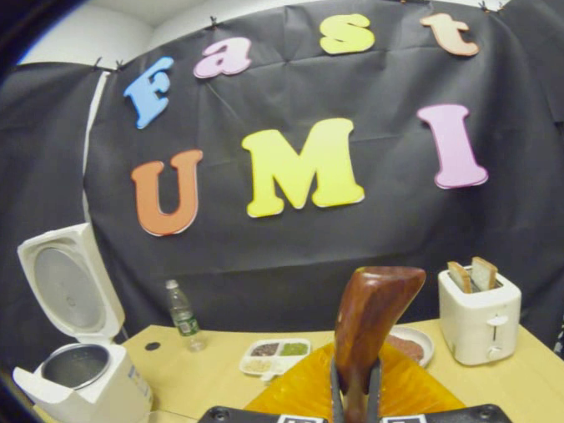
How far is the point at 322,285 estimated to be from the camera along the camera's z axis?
0.74 m

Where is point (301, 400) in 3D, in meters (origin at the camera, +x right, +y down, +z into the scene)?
(0.002, 0.081, 0.078)

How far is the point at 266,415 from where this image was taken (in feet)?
0.20

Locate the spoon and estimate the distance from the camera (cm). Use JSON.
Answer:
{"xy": [366, 316], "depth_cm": 8.8}

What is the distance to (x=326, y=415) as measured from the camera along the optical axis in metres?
0.07

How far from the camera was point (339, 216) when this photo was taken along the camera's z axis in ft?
2.45

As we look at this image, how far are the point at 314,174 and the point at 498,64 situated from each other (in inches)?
33.25

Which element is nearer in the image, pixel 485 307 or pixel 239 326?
pixel 485 307

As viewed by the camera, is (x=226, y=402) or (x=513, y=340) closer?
(x=513, y=340)

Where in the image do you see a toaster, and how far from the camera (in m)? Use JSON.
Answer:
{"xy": [479, 316], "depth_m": 0.305}

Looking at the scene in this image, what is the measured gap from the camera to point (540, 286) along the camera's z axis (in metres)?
0.53

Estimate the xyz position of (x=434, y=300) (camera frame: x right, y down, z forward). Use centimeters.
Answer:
(43.6, 29.7, 65.0)

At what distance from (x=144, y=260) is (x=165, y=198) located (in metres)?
0.26

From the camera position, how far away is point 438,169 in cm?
65.8

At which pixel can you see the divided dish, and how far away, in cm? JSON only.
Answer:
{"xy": [274, 355], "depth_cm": 53.3}

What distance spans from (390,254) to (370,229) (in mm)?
98

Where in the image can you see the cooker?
(88, 400)

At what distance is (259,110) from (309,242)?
51.8 centimetres

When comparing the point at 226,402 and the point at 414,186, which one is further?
the point at 414,186

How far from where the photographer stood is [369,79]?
75.6cm

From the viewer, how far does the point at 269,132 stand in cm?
83.1
